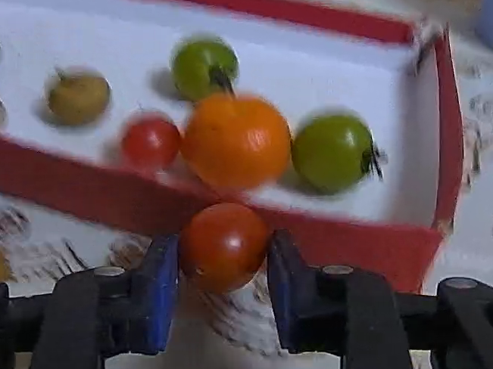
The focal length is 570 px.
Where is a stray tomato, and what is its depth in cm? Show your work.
Pixel: (221, 248)
Edge pixels: (195, 283), (251, 210)
Apparent size = √((251 − 195)² + (283 − 210)²) = 92 px
True size ≈ 2.2 cm
Depth = focal length × true size / apparent size = 570 × 2.2 / 92 = 13.6 cm
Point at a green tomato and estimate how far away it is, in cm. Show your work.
Pixel: (204, 64)
Edge pixels: (173, 76), (235, 55)
Apparent size = √((235 − 173)² + (76 − 55)²) = 65 px
True size ≈ 3.3 cm
Depth = focal length × true size / apparent size = 570 × 3.3 / 65 = 28.9 cm
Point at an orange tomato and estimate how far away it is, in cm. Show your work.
Pixel: (234, 142)
Edge pixels: (183, 136), (290, 149)
Apparent size = √((290 − 183)² + (149 − 136)²) = 108 px
True size ≈ 4.3 cm
Depth = focal length × true size / apparent size = 570 × 4.3 / 108 = 22.7 cm
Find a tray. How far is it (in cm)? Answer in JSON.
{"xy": [310, 57], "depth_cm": 34.2}
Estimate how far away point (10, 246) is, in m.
0.195
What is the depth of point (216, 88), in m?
0.278
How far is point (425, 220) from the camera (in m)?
0.202
